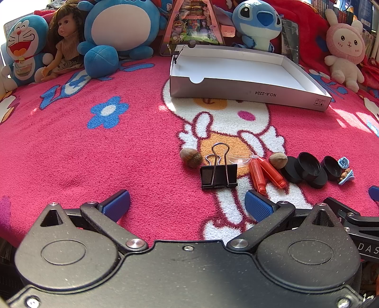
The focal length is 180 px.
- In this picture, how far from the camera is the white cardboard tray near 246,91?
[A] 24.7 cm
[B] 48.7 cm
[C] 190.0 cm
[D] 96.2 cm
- [A]
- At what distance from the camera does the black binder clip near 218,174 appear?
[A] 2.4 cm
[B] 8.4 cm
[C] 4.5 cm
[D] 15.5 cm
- [D]
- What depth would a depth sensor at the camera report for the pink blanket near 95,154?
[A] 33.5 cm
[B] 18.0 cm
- [B]
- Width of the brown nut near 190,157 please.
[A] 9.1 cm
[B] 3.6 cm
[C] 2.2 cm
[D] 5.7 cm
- [C]
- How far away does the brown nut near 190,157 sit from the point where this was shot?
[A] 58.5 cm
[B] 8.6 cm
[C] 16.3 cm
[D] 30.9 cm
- [C]
